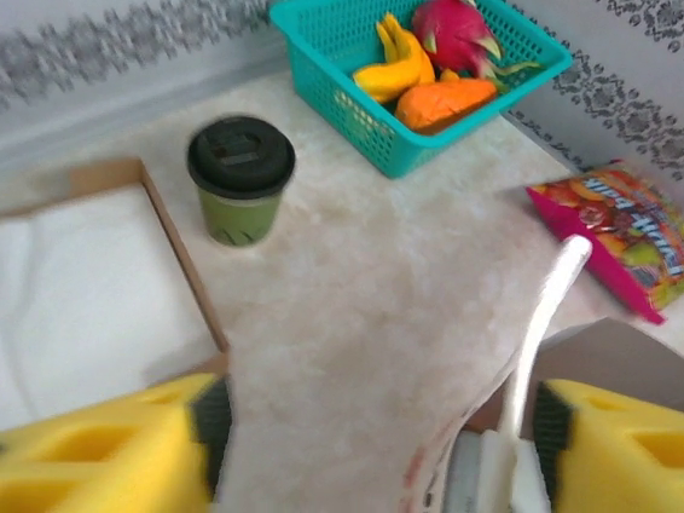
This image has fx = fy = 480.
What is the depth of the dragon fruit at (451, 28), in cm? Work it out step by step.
Physical size ≈ 14.5 cm
Endpoints: (425, 2), (497, 74)
Apparent size = √((497 − 425)² + (74 − 2)²) = 102 px
Depth = focal length × physical size ÷ apparent size = 480 × 14.5 ÷ 102 = 68.2 cm
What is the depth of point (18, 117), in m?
0.47
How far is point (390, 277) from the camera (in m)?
0.50
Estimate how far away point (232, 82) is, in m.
0.62
